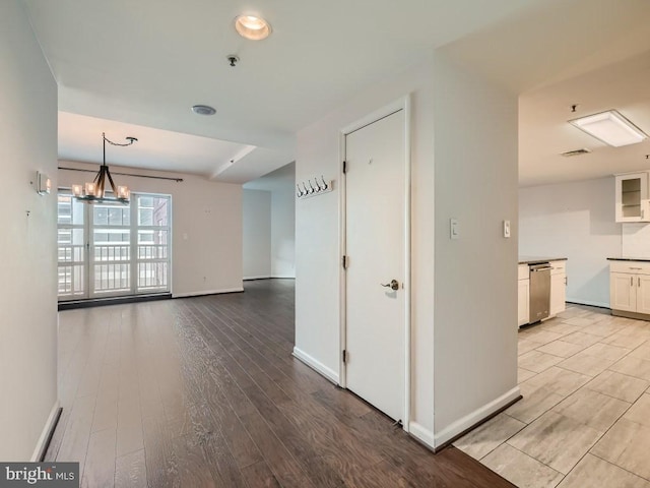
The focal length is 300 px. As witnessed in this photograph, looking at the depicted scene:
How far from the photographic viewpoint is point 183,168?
6047 millimetres

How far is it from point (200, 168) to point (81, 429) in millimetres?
4992

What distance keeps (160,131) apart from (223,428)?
143 inches

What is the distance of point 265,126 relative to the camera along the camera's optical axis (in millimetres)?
3033

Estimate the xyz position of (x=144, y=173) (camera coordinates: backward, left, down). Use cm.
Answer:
(-613, 370, -145)

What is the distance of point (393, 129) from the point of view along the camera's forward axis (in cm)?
207

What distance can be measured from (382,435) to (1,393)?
193 cm

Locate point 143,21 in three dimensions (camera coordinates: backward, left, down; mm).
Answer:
(-1542, 937, -1146)

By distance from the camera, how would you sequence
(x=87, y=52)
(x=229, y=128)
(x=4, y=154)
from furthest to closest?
(x=229, y=128), (x=87, y=52), (x=4, y=154)

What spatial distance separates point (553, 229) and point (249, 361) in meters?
6.49

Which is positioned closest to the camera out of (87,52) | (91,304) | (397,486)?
(397,486)

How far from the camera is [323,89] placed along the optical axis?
2.27m

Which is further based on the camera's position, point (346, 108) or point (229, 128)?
point (229, 128)

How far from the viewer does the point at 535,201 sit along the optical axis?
6430 mm

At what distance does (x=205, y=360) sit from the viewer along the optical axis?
123 inches

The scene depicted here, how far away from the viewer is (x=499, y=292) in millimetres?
2230

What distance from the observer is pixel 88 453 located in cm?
176

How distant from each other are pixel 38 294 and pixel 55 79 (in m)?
1.50

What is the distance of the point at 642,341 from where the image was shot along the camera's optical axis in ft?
12.3

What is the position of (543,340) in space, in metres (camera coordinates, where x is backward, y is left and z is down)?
(-3.79, -2.78, 1.22)

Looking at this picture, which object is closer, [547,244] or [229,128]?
[229,128]

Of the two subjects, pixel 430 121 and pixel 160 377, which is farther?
pixel 160 377

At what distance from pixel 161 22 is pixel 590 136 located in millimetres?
4167
